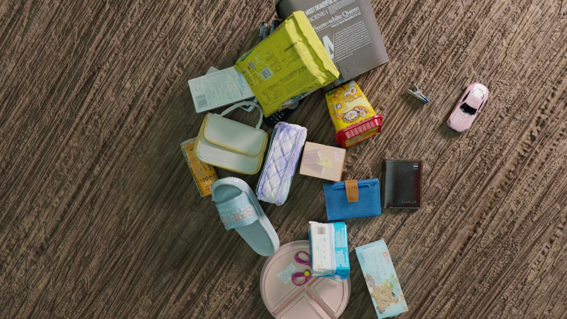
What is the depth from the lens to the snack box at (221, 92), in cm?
99.8
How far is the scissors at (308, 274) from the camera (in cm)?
98.7
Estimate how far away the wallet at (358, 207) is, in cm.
97.7
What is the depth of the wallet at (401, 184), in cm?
98.5
